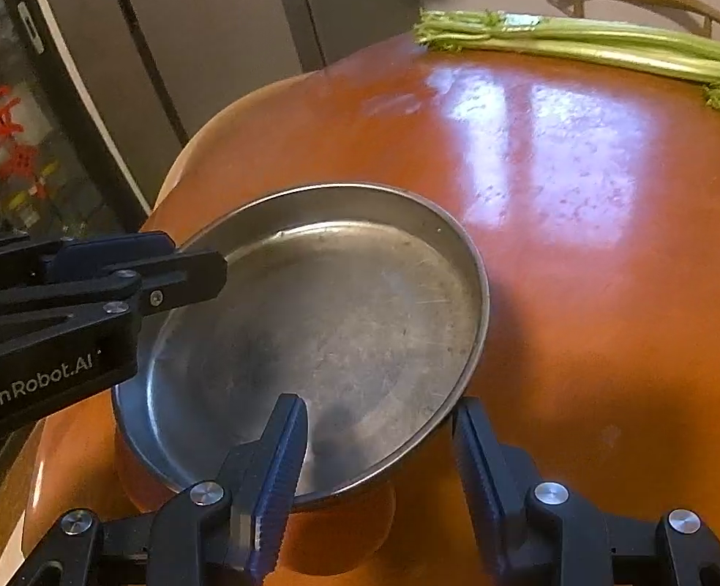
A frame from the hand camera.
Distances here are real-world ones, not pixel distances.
* **the point at (x=117, y=242) ↔ the point at (x=585, y=523) distance:** 17.7 centimetres
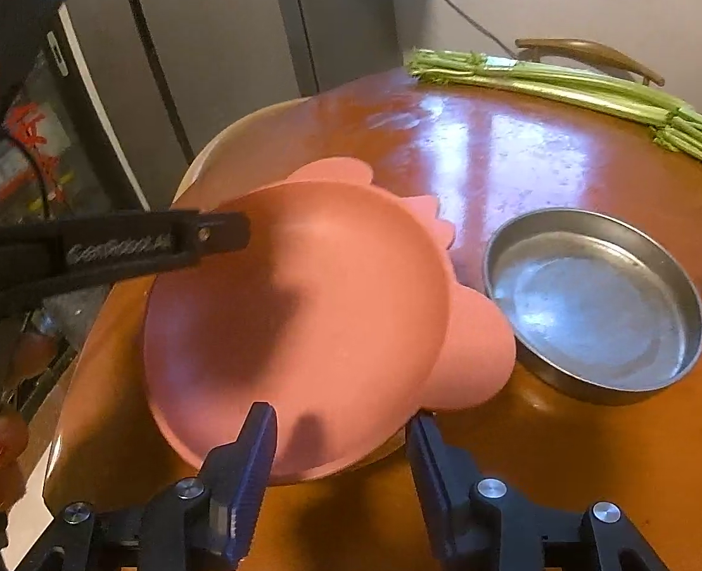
* **the point at (x=486, y=334) ↔ the point at (x=19, y=190) distance:** 163.3 centimetres
